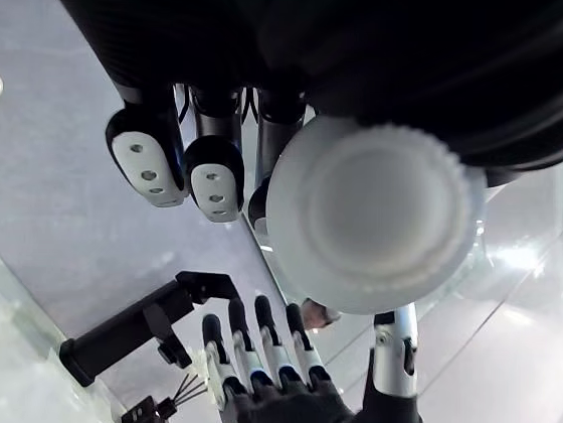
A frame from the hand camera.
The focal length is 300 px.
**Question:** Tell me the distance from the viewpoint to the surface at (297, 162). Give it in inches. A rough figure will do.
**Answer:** 3 in

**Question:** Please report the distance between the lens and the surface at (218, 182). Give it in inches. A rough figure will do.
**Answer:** 4 in

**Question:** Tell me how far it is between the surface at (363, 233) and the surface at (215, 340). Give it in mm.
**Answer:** 187 mm

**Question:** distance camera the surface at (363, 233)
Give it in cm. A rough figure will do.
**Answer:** 7 cm

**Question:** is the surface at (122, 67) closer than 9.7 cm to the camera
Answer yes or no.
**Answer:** Yes

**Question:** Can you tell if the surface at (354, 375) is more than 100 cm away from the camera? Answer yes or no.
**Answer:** No

